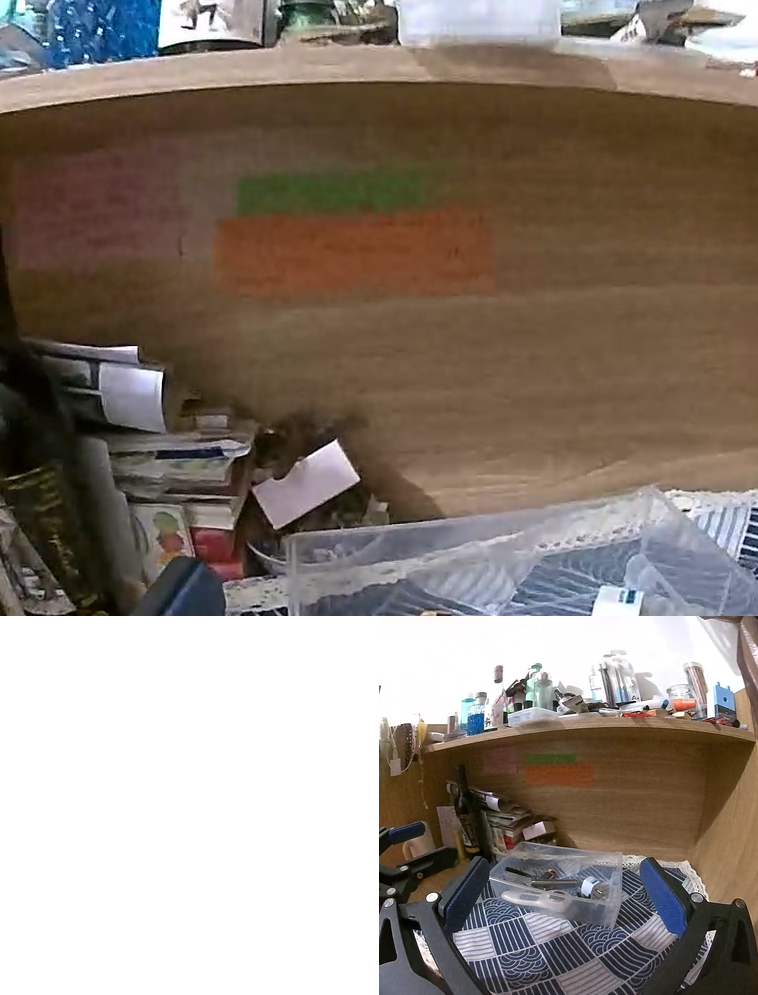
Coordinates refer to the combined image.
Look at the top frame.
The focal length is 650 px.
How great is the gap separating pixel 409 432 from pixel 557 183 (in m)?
0.228

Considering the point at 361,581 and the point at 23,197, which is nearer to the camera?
the point at 361,581

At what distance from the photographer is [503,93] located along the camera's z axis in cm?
29.2

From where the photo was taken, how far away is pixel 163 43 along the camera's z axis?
0.276 meters

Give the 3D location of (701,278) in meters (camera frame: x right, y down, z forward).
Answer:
(0.269, -0.029, 0.499)

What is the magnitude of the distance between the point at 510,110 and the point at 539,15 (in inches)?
5.72

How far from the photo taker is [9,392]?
307 mm

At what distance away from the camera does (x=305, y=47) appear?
9.69 inches

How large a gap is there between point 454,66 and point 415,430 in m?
0.327

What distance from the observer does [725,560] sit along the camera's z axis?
0.318 m

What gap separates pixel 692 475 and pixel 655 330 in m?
0.152

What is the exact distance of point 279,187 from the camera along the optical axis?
0.467 metres

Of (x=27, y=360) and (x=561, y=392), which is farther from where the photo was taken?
(x=561, y=392)

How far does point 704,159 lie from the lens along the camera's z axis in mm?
478

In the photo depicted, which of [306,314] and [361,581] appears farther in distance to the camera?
[306,314]

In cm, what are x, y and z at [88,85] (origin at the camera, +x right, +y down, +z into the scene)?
(-12.4, -9.4, 24.2)

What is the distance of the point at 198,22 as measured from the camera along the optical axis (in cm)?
26.8
